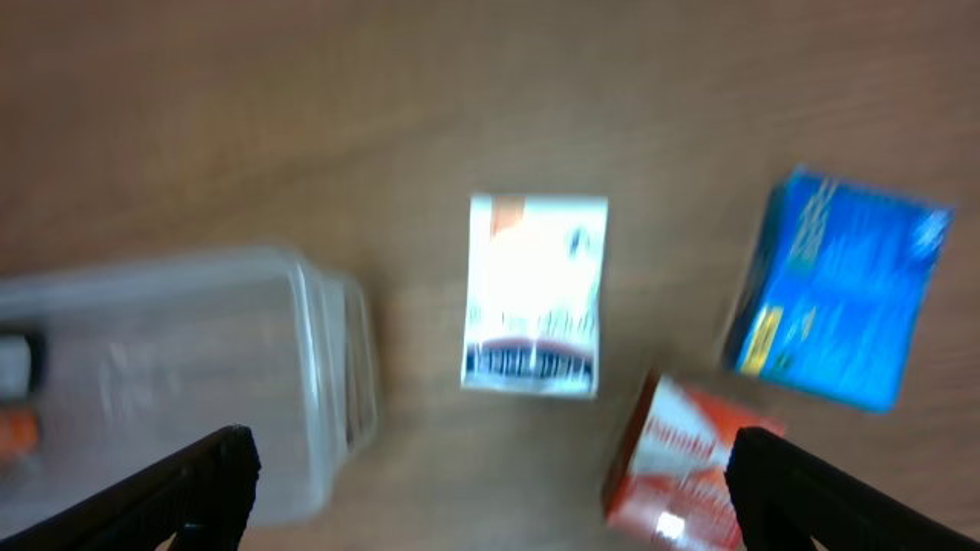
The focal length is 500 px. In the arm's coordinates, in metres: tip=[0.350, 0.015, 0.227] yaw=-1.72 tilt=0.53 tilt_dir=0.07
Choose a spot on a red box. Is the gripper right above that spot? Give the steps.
Red box: pixel (665, 490)
Spot straight below the gripper: (527, 363)
Error right in the picture ≈ 0.076 m
Error up in the picture ≈ -0.068 m
Picture right, in the arm's axes = (cos(yaw), sin(yaw)) = (cos(-1.72), sin(-1.72)) = (-0.149, -0.989)
Picture up, in the arm's axes = (-sin(yaw), cos(yaw)) = (0.989, -0.149)
Move = error right × picture right + error up × picture up = 0.076 × (-0.149, -0.989) + (-0.068) × (0.989, -0.149) = (-0.079, -0.065) m
Target = tip + move = (0.350, 0.015) + (-0.079, -0.065) = (0.271, -0.050) m
Length of the move = √((-0.079)² + (-0.065)²) = 0.102 m
Lined up (within 0.02 m)? 0.102 ≥ 0.02, so no
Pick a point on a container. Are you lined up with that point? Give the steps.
Container: pixel (202, 343)
Spot straight below the gripper: (527, 363)
Error right in the picture ≈ -0.234 m
Error up in the picture ≈ 0.004 m
Picture right, in the arm's axes = (cos(yaw), sin(yaw)) = (cos(-1.72), sin(-1.72)) = (-0.149, -0.989)
Picture up, in the arm's axes = (-sin(yaw), cos(yaw)) = (0.989, -0.149)
Move = error right × picture right + error up × picture up = -0.234 × (-0.149, -0.989) + 0.004 × (0.989, -0.149) = (0.039, 0.231) m
Target = tip + move = (0.350, 0.015) + (0.039, 0.231) = (0.389, 0.246) m
Length of the move = √(0.039² + 0.231²) = 0.234 m
Lined up (within 0.02 m)? 0.234 ≥ 0.02, so no
